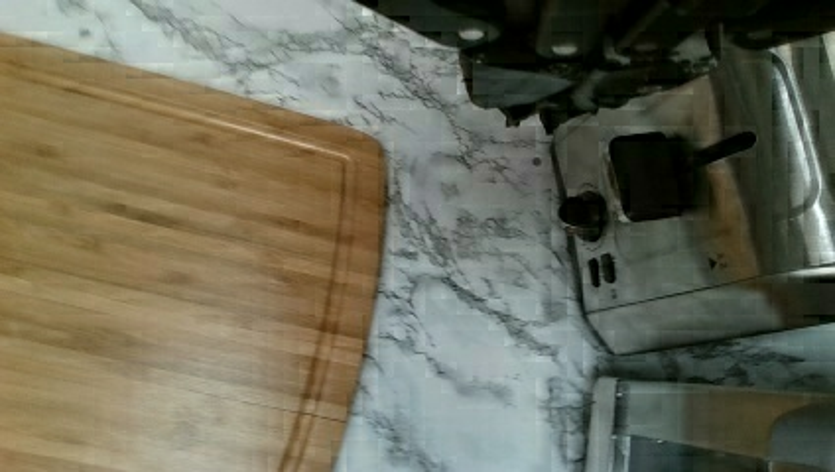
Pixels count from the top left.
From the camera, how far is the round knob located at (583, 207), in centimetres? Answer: ~34.1 centimetres.
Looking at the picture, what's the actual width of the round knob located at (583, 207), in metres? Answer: ~0.024 metres.
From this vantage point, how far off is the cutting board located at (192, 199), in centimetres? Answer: ~34.1 centimetres.
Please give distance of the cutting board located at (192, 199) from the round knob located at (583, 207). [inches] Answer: ~8.6 inches.
